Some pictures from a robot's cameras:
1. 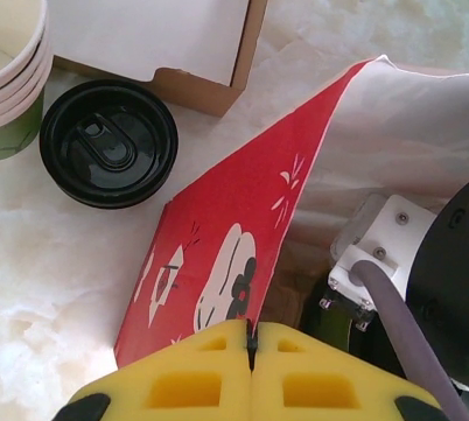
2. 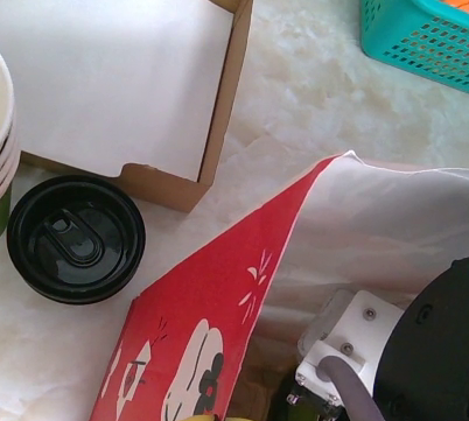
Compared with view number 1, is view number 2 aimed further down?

No

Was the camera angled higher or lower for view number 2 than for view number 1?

Higher

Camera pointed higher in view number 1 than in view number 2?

No

